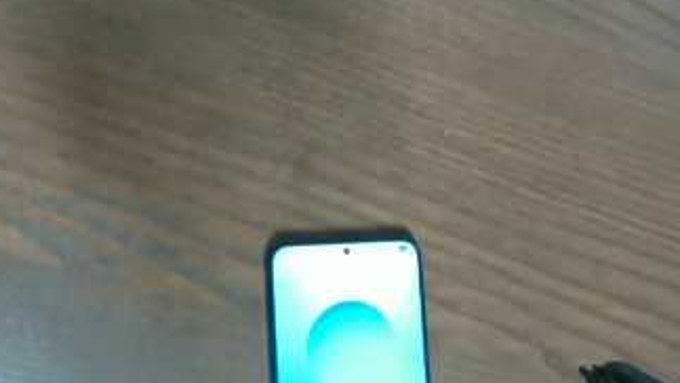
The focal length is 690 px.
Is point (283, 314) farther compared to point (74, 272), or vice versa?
point (283, 314)

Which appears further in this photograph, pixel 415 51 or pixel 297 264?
pixel 415 51

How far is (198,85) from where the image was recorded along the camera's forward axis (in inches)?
12.37

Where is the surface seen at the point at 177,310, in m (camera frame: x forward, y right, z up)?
(0.300, -0.073, -0.053)

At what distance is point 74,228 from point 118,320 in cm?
4.5

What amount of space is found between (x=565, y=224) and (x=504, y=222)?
37mm

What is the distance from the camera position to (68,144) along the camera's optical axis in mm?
289

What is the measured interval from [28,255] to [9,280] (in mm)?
13

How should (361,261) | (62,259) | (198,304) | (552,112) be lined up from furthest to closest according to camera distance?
(552,112)
(361,261)
(198,304)
(62,259)

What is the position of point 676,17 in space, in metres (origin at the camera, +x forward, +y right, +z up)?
(0.427, 0.196, 0.103)

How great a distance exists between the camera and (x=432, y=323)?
34.5 centimetres

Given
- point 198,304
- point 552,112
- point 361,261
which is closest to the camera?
point 198,304

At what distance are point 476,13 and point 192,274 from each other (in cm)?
20.5

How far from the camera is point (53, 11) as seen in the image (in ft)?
0.96

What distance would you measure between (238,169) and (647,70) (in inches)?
9.80

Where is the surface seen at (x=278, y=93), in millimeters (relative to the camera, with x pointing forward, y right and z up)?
(329, -30, 47)

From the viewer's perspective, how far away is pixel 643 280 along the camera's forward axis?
1.297 feet

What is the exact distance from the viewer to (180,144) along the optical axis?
12.12 inches

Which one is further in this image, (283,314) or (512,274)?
(512,274)

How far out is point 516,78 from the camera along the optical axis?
0.38 metres

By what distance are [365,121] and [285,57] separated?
5.1cm

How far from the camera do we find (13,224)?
27.7cm

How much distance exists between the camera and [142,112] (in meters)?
0.30
